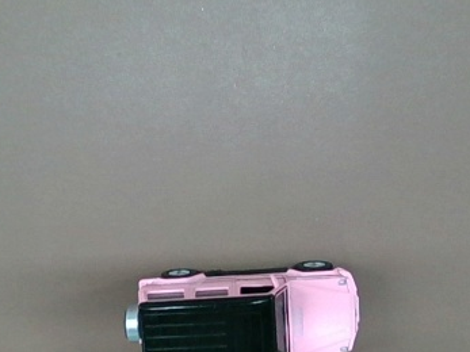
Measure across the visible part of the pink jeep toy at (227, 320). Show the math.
Actual size ≈ 12.8 cm
Endpoints: (126, 326), (358, 313)
Size in pixels = √((358 - 126)² + (326 - 313)²) = 232 px
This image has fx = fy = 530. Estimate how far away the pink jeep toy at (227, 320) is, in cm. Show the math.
Distance = focal length × actual size / size in pixels = 530 × 12.8 / 232 = 29.2 cm
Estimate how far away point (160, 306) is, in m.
0.27
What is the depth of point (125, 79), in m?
0.30
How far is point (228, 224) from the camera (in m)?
0.31
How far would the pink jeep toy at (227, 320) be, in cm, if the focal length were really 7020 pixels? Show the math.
Distance = focal length × actual size / size in pixels = 7020 × 12.8 / 232 = 387.3 cm
